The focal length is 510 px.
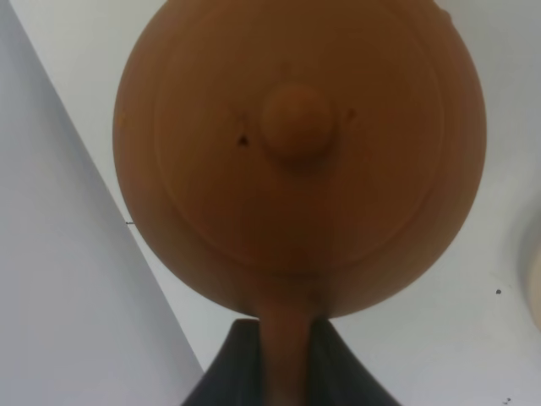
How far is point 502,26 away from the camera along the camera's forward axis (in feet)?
0.539

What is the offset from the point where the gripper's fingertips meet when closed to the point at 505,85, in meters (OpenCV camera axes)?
(0.072, -0.070, 0.046)

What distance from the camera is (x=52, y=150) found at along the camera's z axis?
27.7 cm

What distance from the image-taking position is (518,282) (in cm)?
20.0

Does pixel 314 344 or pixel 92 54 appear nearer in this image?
pixel 314 344

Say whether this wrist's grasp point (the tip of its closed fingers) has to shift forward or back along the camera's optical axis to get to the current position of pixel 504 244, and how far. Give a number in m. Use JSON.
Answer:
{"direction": "forward", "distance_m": 0.071}

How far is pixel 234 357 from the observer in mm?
98

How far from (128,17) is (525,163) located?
165 mm

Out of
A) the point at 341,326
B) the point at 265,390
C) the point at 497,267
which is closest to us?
the point at 265,390

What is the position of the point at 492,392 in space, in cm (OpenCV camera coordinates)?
(9.7, 8.3, 23.1)

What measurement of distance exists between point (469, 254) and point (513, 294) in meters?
0.024

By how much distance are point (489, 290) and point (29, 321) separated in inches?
10.32

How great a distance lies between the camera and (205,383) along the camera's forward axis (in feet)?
0.296

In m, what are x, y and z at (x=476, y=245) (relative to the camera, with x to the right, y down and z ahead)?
(0.078, 0.015, 0.200)

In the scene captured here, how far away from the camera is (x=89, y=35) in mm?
229

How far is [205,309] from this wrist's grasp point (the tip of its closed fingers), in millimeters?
172

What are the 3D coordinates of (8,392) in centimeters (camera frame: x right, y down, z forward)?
(-17.0, 11.9, 33.1)

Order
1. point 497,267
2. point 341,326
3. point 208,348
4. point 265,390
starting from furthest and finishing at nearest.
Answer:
1. point 208,348
2. point 341,326
3. point 497,267
4. point 265,390

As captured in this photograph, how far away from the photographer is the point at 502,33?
165mm

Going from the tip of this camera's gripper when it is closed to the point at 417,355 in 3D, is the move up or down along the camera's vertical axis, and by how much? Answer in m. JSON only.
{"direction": "down", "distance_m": 0.039}

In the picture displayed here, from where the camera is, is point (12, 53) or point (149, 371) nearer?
point (12, 53)

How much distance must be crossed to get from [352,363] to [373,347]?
0.158m

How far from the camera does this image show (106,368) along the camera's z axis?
0.318 m

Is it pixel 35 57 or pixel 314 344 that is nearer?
pixel 314 344

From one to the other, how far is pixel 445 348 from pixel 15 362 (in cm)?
25.8

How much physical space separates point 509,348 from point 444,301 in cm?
3.3

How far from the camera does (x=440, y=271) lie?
212 millimetres
